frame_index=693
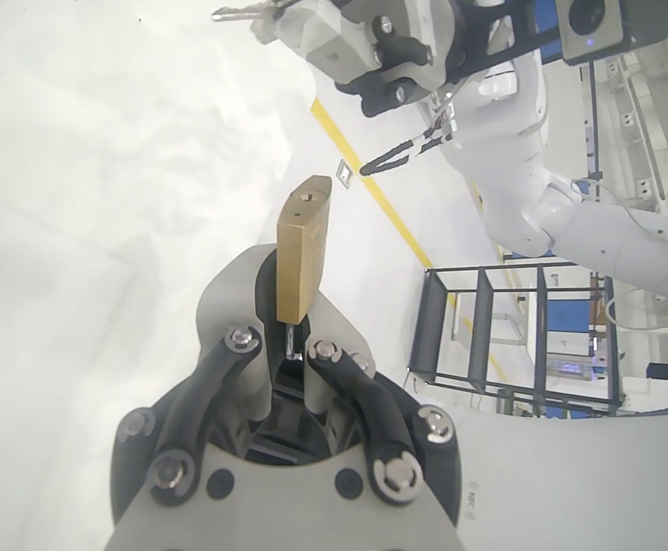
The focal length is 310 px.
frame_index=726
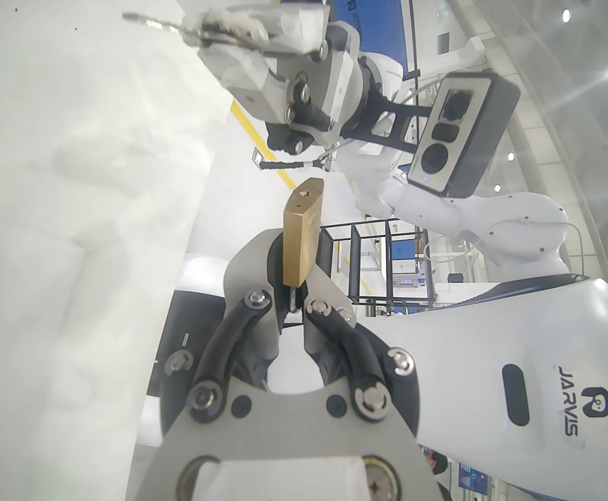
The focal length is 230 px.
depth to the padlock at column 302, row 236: 9.1 cm
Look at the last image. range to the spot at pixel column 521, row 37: 381.6 cm
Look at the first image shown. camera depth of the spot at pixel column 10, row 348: 17.7 cm
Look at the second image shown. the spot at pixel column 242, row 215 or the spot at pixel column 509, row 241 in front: the spot at pixel column 509, row 241
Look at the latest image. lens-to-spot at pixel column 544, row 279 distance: 30.8 cm
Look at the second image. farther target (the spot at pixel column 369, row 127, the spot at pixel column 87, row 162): the spot at pixel column 87, row 162
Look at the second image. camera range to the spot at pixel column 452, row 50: 468.1 cm
